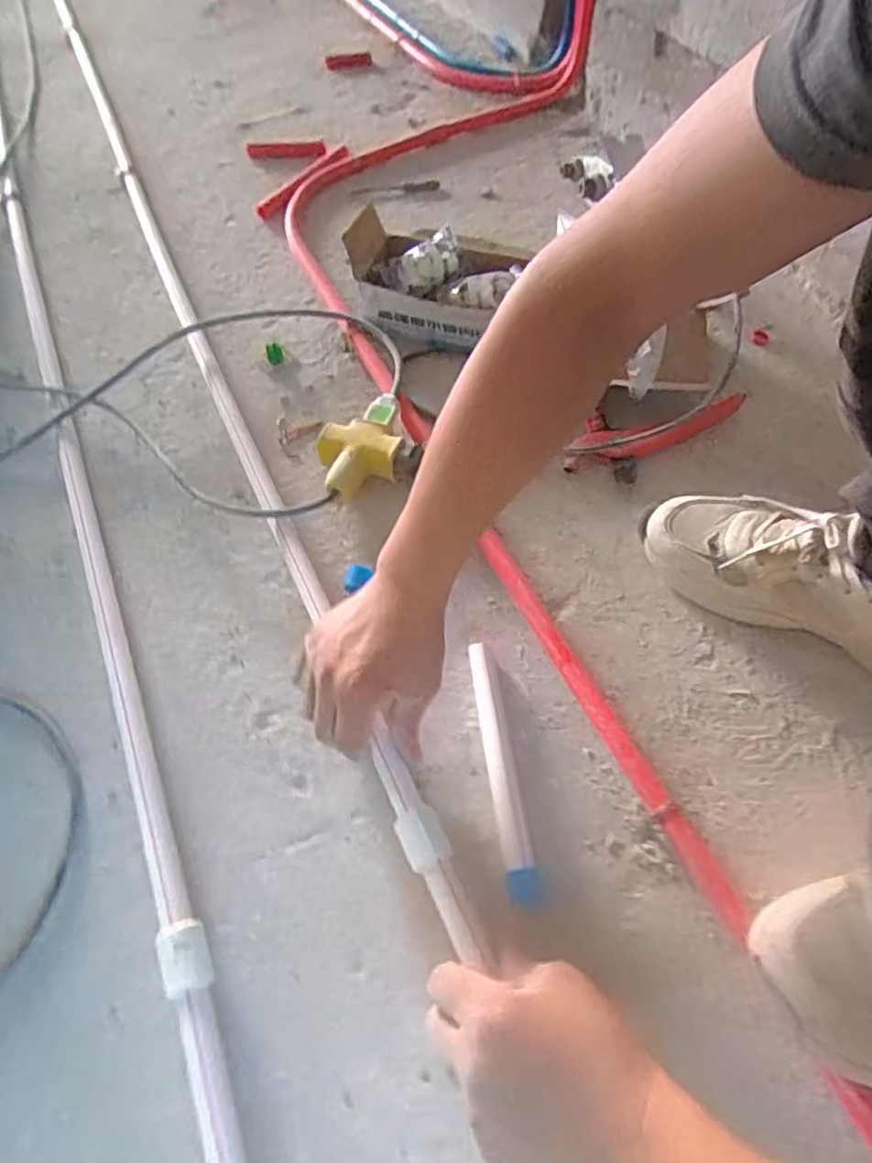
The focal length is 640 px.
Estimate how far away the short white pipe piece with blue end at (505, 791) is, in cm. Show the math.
Edges: (472, 644), (530, 909)
Actual size ~ 20.6 cm
Size in pixels = sqrt((530 - 472)**2 + (909 - 644)**2) = 271 px
Distance from the camera = focal length * actual size / size in pixels = 640 * 20.6 / 271 = 48.6 cm
